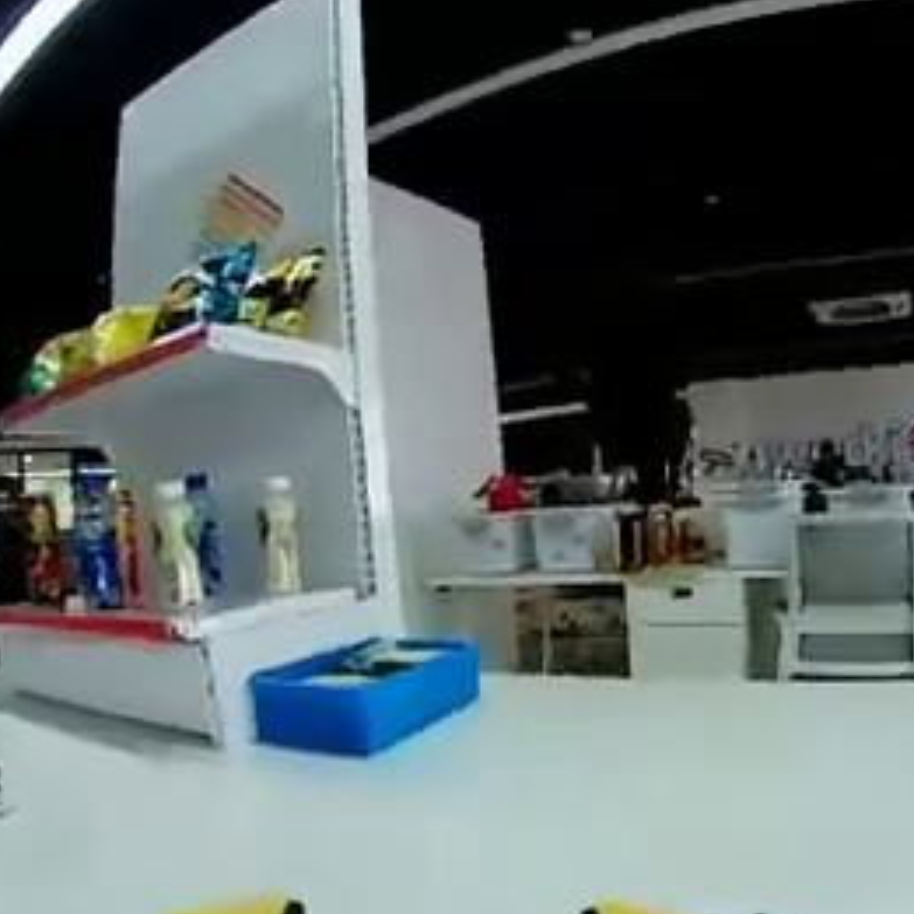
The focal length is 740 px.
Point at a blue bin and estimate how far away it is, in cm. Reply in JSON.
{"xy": [365, 716], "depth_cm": 82.5}
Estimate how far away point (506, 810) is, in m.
0.64
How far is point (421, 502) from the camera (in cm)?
313.8
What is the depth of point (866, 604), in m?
2.01
